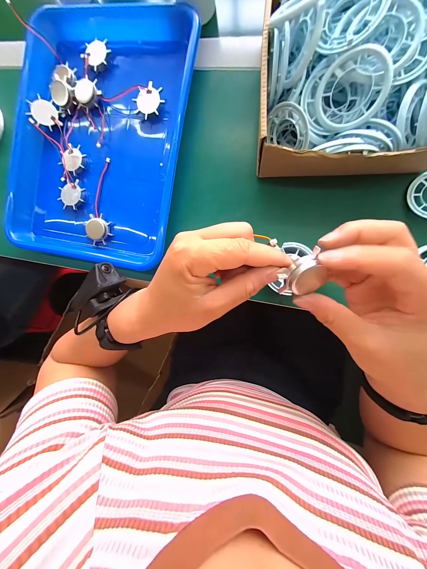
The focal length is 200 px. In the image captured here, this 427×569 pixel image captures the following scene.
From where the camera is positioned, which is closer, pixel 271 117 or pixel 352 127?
pixel 352 127

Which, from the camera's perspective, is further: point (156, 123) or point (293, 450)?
point (156, 123)

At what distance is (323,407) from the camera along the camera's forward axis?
0.40m

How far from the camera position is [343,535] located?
143mm

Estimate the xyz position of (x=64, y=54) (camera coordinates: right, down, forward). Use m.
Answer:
(-0.227, -0.351, 0.308)

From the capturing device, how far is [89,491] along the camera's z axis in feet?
0.46

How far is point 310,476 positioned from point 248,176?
32.7 centimetres

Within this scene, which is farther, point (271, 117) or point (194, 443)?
point (271, 117)

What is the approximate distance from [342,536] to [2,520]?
0.23m

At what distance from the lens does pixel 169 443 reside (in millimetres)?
185

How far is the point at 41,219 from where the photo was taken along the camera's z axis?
326mm

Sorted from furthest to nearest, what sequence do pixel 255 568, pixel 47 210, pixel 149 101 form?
pixel 47 210, pixel 149 101, pixel 255 568

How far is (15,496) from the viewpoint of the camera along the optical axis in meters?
0.13

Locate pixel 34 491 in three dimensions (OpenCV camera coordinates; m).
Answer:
(-0.124, 0.144, 0.141)

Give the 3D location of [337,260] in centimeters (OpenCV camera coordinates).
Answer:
(8.2, -1.6, 13.4)

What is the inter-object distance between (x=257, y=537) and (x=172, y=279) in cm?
17.5

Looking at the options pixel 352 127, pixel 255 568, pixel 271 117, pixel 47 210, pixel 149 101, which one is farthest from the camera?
pixel 47 210

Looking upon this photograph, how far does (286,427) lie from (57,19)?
0.60 meters

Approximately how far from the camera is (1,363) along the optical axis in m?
0.67

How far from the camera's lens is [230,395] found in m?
0.24

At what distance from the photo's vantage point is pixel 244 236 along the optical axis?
150 millimetres

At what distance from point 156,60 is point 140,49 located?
30 mm

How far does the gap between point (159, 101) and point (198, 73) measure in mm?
81
